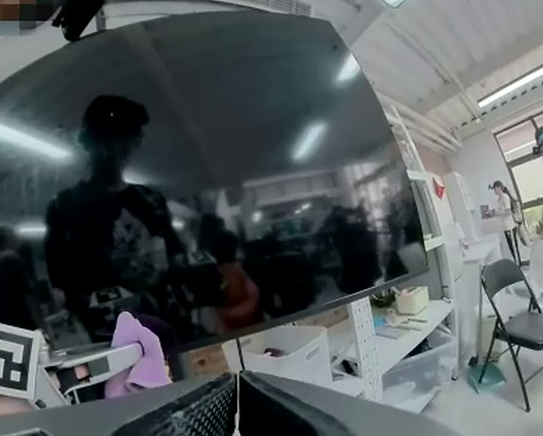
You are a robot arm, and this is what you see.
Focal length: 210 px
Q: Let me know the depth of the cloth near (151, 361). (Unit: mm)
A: 196 mm
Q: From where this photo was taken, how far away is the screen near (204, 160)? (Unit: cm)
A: 31.8 cm
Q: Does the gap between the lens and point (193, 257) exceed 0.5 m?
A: no
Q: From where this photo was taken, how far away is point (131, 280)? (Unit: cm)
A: 24.9 cm
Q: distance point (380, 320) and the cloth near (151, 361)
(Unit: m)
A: 1.331 m
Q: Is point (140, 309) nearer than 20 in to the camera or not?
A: yes
